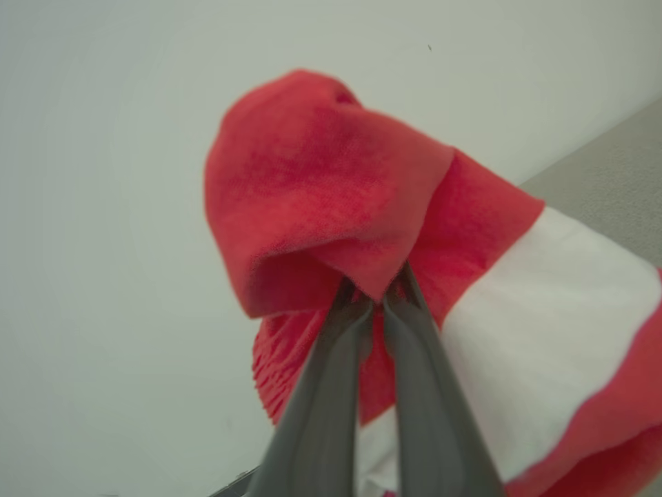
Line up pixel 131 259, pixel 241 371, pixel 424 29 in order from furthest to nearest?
pixel 241 371, pixel 131 259, pixel 424 29

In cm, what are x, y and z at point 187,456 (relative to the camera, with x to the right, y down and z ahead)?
(-28.1, 41.1, 70.3)

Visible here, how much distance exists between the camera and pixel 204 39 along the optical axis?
38.2 centimetres

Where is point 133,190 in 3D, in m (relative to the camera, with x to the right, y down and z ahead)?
(-0.242, -0.071, 0.446)

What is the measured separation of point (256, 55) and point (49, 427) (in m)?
0.68

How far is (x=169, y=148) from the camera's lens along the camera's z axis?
0.43 meters

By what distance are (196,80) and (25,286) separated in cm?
35.8

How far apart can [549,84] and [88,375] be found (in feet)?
2.72

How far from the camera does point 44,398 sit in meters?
0.57

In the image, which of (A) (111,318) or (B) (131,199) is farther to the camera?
(A) (111,318)

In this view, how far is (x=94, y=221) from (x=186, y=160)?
0.14 metres

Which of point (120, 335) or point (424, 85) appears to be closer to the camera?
point (424, 85)

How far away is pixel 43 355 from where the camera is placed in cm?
53.5

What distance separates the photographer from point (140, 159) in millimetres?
430

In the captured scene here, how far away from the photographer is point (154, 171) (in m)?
0.44

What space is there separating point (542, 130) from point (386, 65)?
0.27 metres

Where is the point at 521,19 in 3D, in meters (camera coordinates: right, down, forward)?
(0.249, -0.299, 0.423)

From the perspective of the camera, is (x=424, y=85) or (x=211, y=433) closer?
(x=424, y=85)

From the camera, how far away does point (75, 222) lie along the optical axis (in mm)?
453

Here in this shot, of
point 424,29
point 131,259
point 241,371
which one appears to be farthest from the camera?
point 241,371

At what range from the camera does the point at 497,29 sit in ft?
1.39

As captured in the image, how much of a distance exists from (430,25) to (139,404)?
730 mm

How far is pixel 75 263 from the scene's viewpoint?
0.48 m
